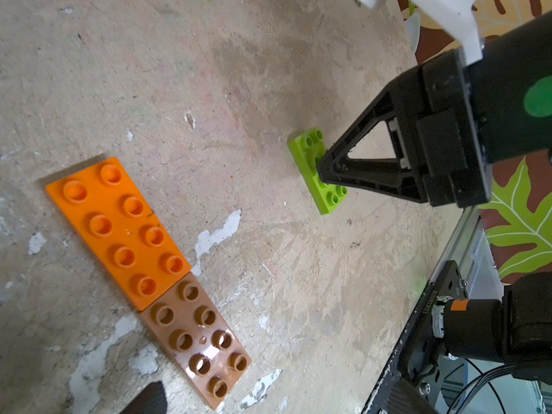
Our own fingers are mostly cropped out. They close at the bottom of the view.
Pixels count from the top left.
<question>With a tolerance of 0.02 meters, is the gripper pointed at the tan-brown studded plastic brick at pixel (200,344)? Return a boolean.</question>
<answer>False</answer>
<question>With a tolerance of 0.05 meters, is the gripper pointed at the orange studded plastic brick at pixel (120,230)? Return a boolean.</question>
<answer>False</answer>
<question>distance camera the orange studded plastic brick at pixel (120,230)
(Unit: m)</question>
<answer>0.130 meters.</answer>
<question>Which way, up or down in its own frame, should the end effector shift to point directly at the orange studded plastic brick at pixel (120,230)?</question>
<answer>Up.</answer>
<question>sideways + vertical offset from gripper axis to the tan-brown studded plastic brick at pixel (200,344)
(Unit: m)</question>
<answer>0.042 meters left / 0.024 meters down.</answer>
